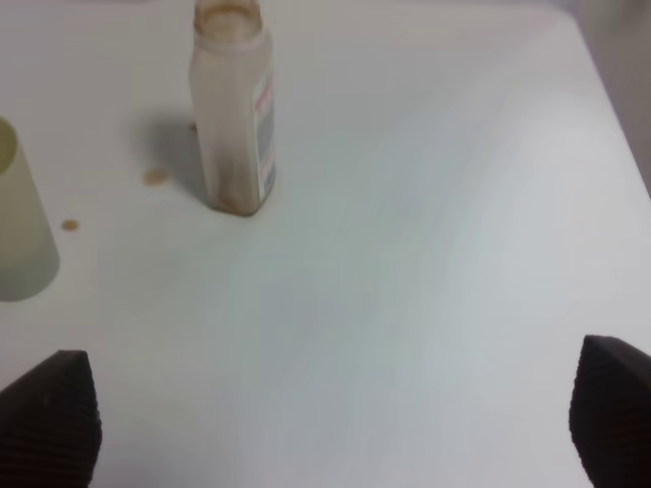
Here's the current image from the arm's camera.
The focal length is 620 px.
1. Give me the range from the camera to pixel (141, 151).
Around 46.9 centimetres
2. What distance is pixel (609, 41) from the camera at?
Around 68.0 centimetres
3. What's the camera's distance to pixel (582, 215)?
Around 46.8 centimetres
4. Nearer to camera: pixel (454, 52), or pixel (390, 386)?
Pixel (390, 386)
